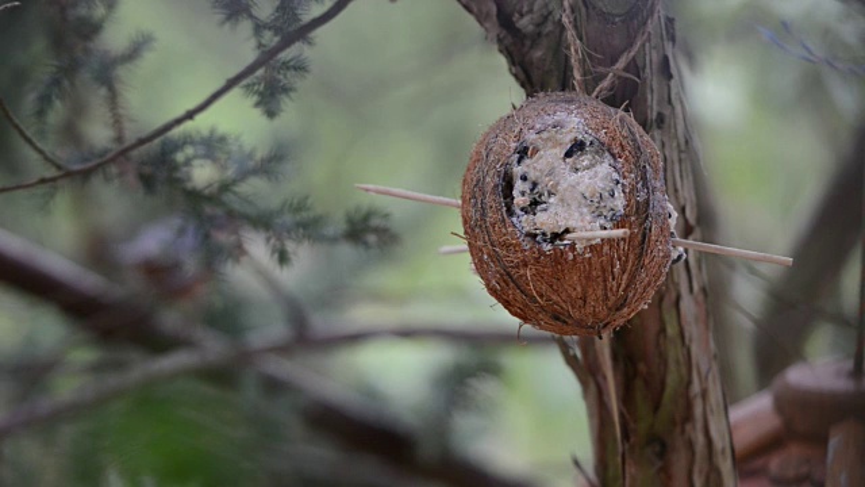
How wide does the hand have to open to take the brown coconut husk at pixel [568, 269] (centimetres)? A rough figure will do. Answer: 10 cm
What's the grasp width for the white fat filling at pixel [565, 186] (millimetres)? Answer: 52 mm
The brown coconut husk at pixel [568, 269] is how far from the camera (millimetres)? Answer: 704 mm
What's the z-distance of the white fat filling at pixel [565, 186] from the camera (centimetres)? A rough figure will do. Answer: 70 cm
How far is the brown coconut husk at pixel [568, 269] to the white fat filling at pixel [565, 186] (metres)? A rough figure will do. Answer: 0.04 m
